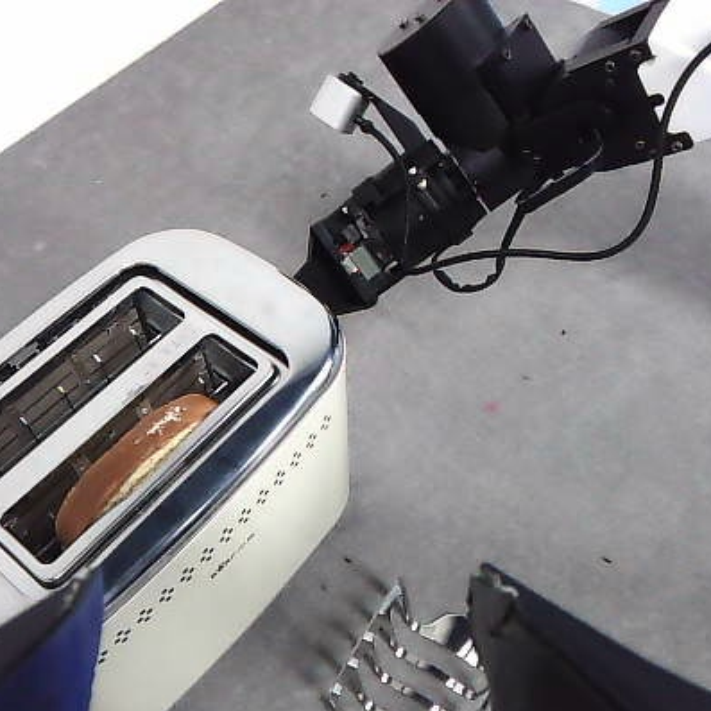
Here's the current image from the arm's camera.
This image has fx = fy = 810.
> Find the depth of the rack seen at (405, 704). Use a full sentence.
The rack seen at (405, 704) is at a depth of 19.1 inches.
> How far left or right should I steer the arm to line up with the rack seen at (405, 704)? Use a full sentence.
To line the gripper up with the rack seen at (405, 704), it needs to move 2.7 inches to the right.
